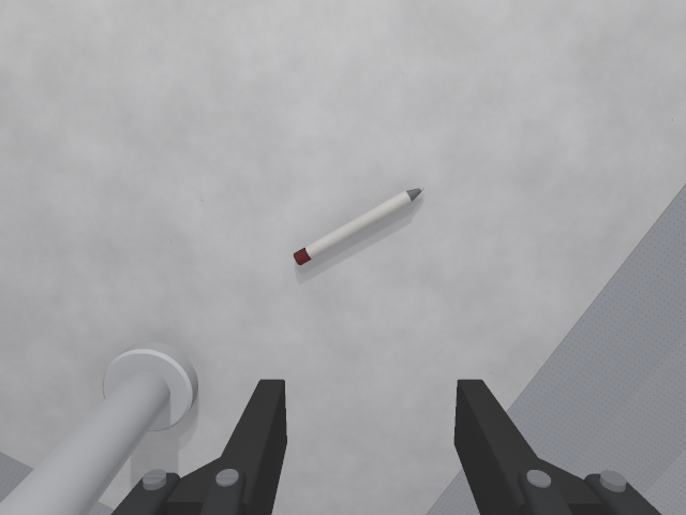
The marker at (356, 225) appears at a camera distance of 15.7 inches.
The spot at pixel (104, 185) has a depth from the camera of 16.1 inches.
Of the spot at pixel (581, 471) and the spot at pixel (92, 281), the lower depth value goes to the spot at pixel (92, 281).
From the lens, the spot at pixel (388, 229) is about 16.2 inches away.
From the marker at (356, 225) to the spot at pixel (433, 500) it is 12.3 inches.
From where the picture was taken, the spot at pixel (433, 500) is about 18.7 inches away.
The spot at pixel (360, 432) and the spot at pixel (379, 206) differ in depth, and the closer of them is the spot at pixel (379, 206).
